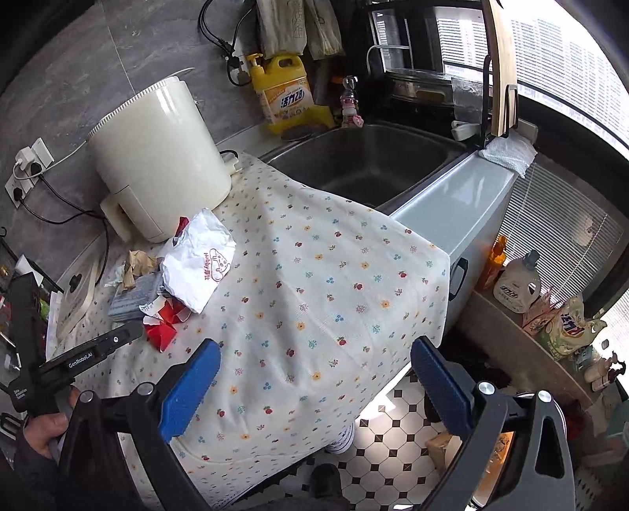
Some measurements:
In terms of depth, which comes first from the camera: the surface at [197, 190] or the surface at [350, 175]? surface at [197, 190]
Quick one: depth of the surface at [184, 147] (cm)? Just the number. 29.7
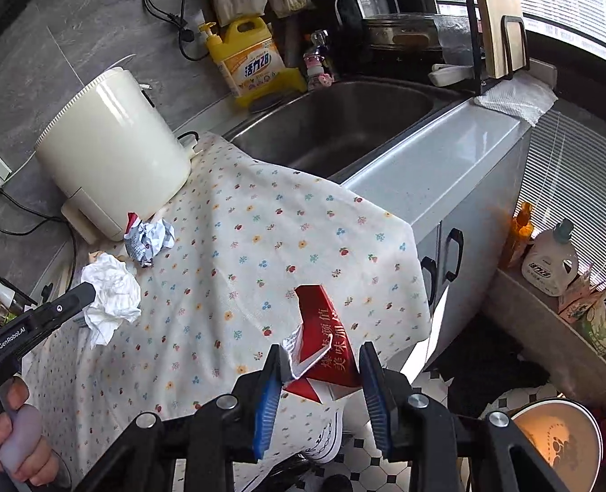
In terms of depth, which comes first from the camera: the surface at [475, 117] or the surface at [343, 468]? surface at [475, 117]
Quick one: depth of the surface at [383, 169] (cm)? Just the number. 28.2
